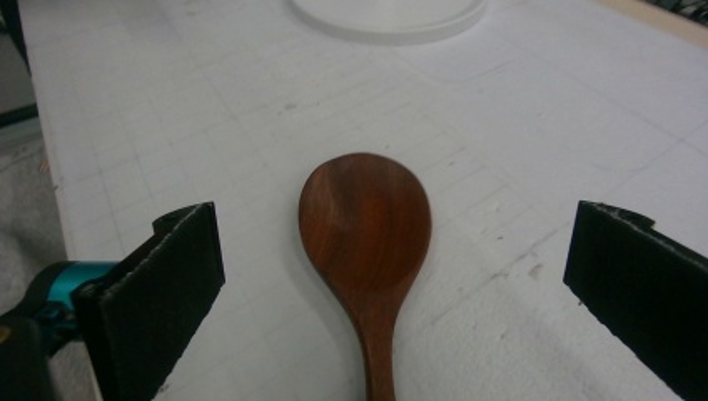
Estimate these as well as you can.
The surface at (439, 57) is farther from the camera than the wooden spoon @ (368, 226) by 5 inches.
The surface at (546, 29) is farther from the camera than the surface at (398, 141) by 3 inches.
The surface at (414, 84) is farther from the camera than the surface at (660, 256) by 9 inches.
